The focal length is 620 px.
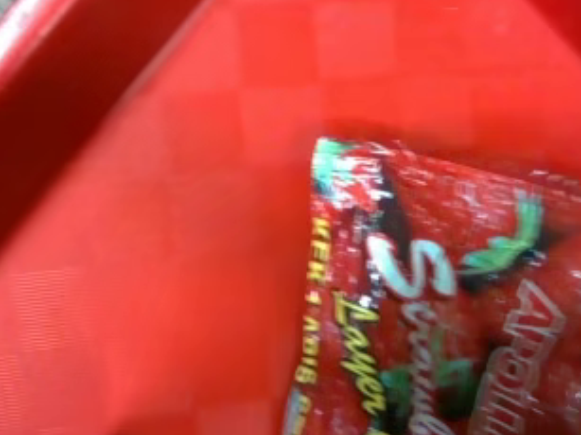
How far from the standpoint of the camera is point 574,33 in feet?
0.343

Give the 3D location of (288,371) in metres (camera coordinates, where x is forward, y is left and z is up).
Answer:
(0.103, 0.000, -0.026)

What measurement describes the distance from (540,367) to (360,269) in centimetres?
3.6

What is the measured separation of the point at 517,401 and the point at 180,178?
6.8 cm

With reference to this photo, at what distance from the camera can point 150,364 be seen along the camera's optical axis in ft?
0.327

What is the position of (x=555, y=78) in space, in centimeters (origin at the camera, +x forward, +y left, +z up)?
(10.6, -4.6, 2.4)

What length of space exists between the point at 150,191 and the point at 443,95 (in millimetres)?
51

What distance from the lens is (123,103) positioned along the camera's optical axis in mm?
95

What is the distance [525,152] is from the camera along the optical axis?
0.349 feet

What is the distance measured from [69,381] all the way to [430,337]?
5.9 cm

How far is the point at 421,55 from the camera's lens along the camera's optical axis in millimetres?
102

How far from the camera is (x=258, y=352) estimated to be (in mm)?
102

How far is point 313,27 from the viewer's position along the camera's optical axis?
0.099 metres

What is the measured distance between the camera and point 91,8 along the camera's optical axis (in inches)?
3.20

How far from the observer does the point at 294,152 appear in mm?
100

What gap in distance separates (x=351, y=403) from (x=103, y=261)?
0.151ft

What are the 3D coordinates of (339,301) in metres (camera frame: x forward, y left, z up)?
(0.098, -0.008, -0.014)
